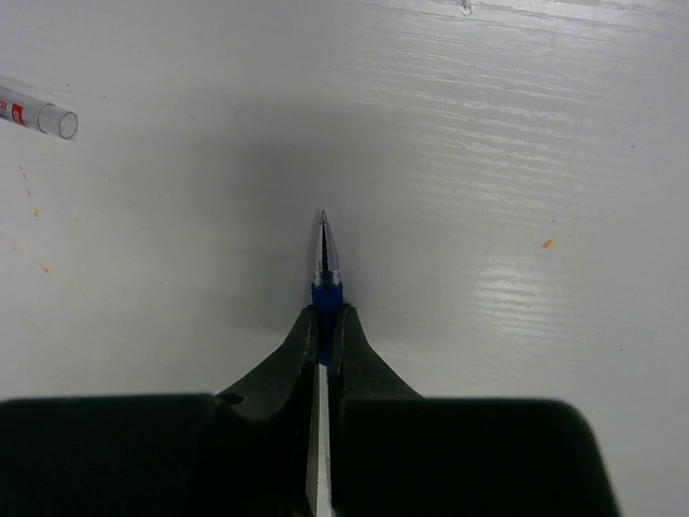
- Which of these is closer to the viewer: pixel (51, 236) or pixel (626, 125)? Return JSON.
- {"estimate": "pixel (626, 125)"}
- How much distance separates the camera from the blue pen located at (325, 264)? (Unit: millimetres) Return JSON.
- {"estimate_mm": 141}
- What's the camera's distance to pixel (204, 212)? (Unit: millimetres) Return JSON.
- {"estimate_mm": 140}
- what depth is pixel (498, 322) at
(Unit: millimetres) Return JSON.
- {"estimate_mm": 148}
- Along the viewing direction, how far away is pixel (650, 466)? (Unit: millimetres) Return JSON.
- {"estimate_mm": 168}
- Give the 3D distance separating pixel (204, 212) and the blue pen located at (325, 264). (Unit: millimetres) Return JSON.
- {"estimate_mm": 44}
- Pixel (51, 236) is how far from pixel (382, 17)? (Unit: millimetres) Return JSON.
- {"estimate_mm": 131}
